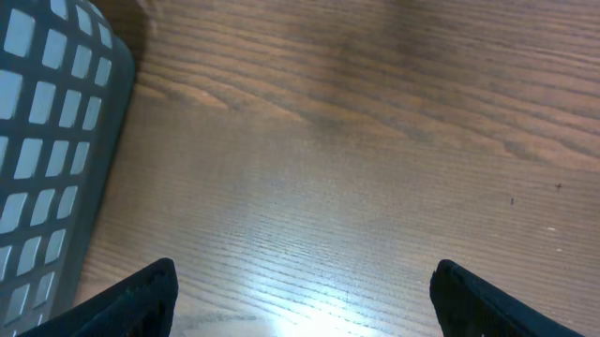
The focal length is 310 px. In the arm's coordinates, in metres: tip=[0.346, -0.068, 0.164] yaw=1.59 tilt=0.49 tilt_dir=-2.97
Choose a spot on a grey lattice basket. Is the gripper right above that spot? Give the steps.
Grey lattice basket: pixel (47, 140)
Going straight down, the gripper lands at: (317, 212)
Gap right in the image ~ -0.178 m
Gap up in the image ~ 0.053 m
Image right, in the arm's axes = (cos(yaw), sin(yaw)) = (cos(1.59), sin(1.59)) = (-0.019, 1.000)
Image up, in the arm's axes = (-sin(yaw), cos(yaw)) = (-1.000, -0.019)
Move = gap right * image right + gap up * image up = -0.178 * (-0.019, 1.000) + 0.053 * (-1.000, -0.019) = (-0.050, -0.179) m
New position = tip + move = (0.346, -0.068) + (-0.050, -0.179) = (0.296, -0.247) m
Length of the move = sqrt((-0.050)**2 + (-0.179)**2) = 0.186 m
Lined up (within 0.02 m)? 0.186 >= 0.02, so no
